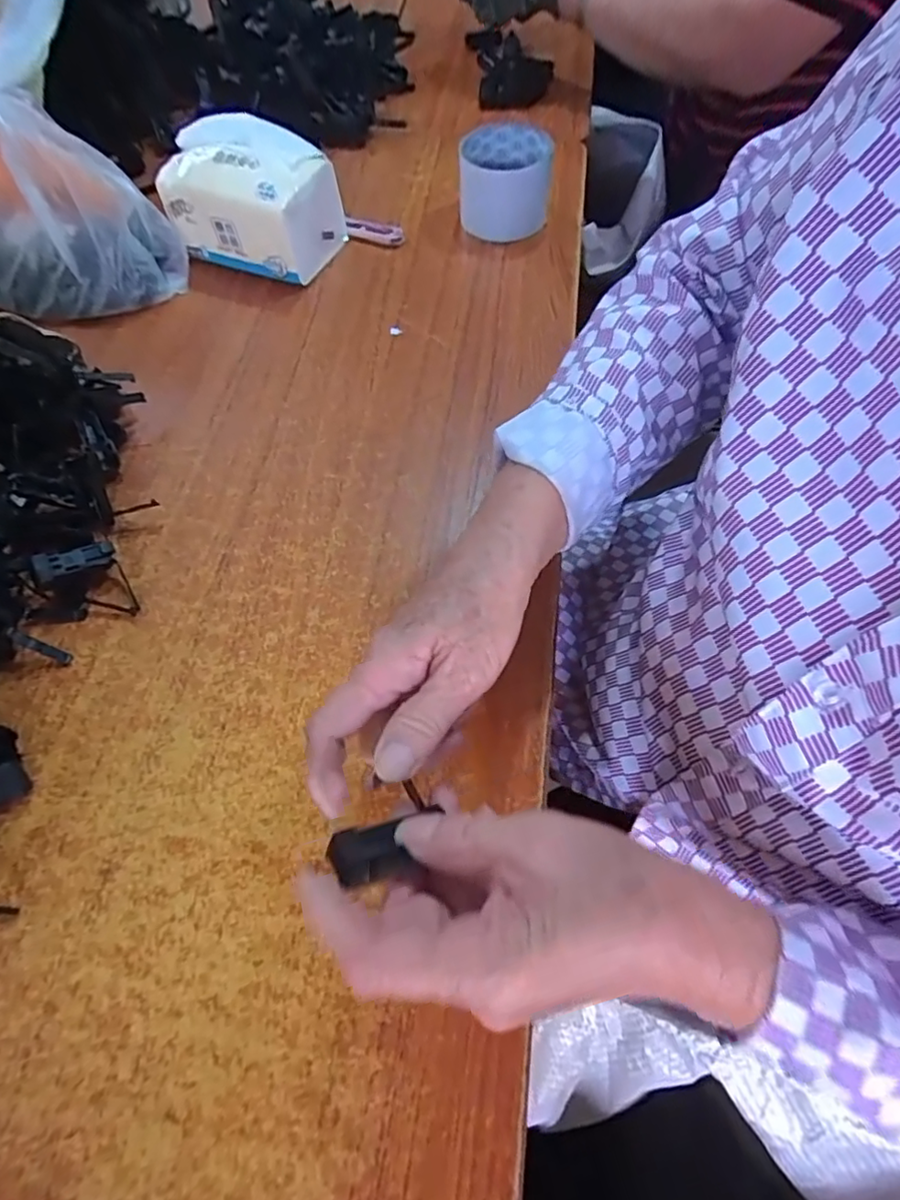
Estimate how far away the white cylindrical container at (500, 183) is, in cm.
54.0
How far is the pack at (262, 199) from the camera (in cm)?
51.8
